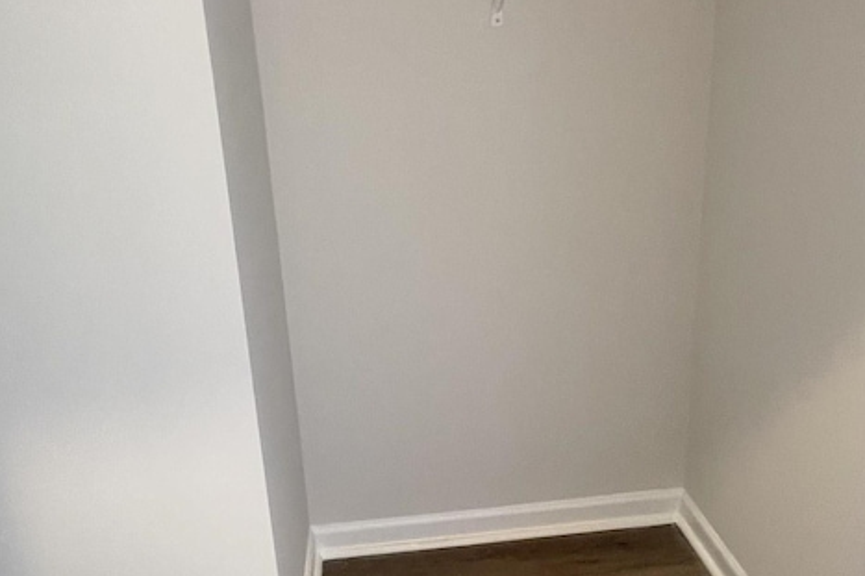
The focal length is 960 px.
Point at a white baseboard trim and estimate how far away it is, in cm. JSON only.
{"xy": [495, 523], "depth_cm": 230.2}
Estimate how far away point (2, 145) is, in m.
1.437
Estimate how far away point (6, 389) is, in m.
1.557
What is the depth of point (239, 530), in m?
1.675
